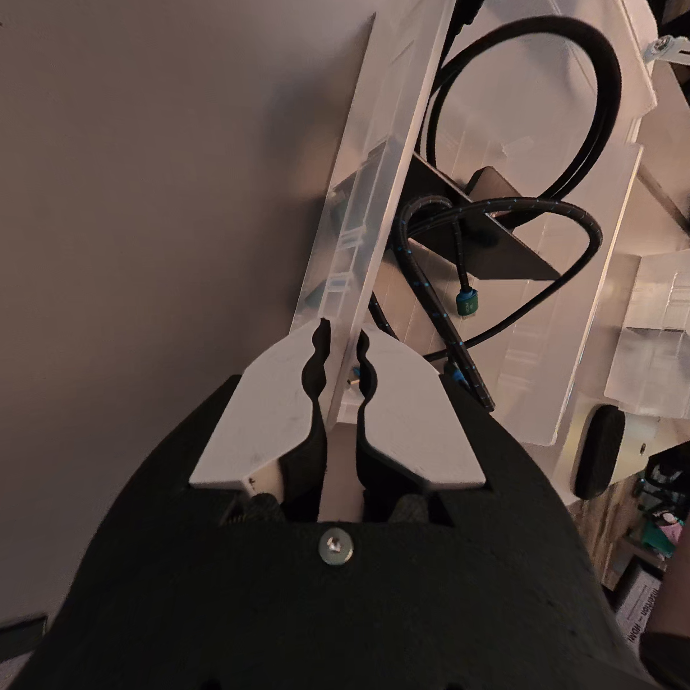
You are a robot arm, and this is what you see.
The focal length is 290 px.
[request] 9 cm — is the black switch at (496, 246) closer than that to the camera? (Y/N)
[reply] N
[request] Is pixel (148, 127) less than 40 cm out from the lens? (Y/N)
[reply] Y
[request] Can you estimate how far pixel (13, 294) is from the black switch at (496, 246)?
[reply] about 27.4 cm
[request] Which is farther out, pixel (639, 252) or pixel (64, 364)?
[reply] pixel (639, 252)
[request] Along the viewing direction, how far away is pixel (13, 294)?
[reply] about 13.5 cm
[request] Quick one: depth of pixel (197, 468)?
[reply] about 6.7 cm
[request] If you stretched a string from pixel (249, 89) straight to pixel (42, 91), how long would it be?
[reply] about 9.7 cm
